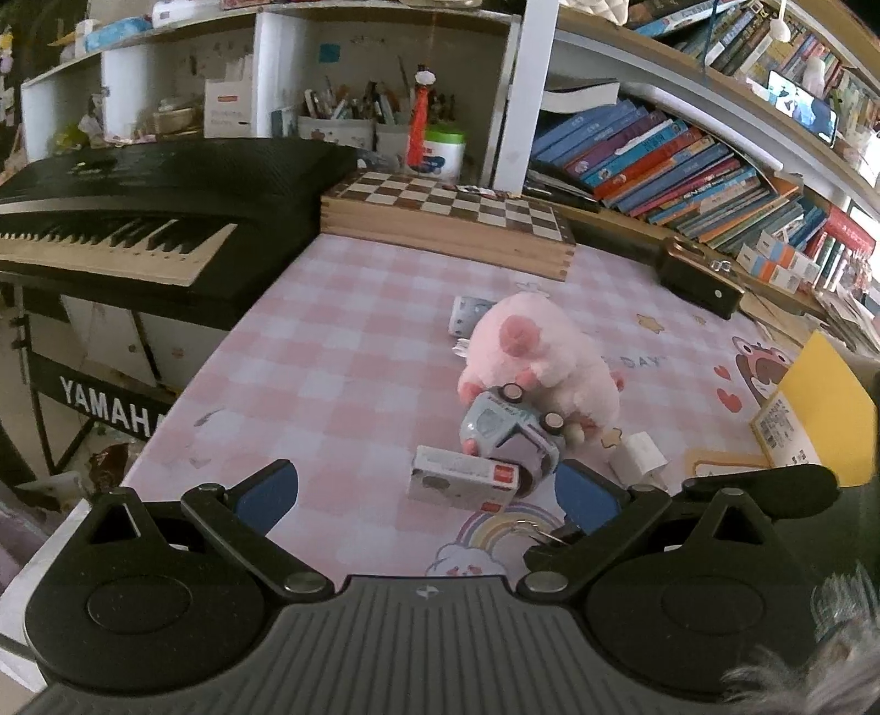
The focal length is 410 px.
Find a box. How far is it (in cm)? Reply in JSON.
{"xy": [444, 477], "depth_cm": 20.3}
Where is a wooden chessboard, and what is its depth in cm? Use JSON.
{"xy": [466, 221], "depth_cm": 42.3}
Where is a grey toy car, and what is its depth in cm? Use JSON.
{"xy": [502, 428], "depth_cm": 22.1}
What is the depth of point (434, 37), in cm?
60.8
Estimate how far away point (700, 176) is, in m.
0.518
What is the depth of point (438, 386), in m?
0.292
